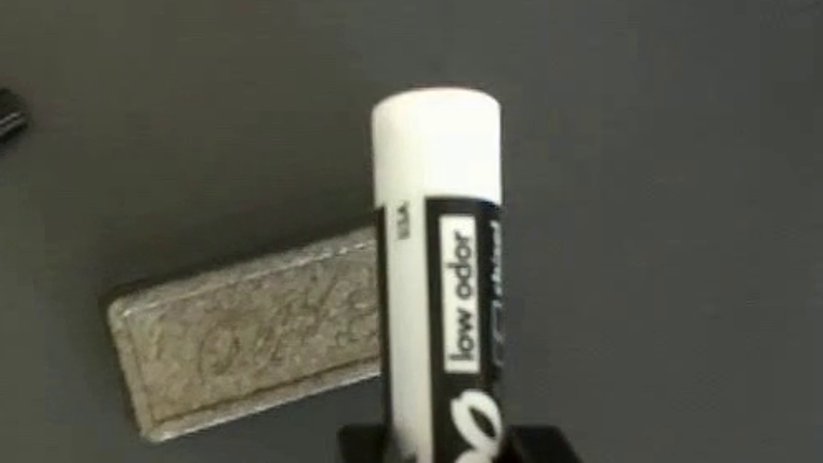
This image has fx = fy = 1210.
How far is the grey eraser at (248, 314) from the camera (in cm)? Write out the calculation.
Real size ≈ 5.0 cm
Endpoints: (233, 264), (278, 406)
Size in pixels = √((278 − 233)² + (406 − 264)²) = 149 px
Depth = focal length × real size / size in pixels = 1210 × 5.0 / 149 = 40.6 cm
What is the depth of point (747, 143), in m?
0.449
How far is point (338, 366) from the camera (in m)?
0.408
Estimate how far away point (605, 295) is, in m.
0.451
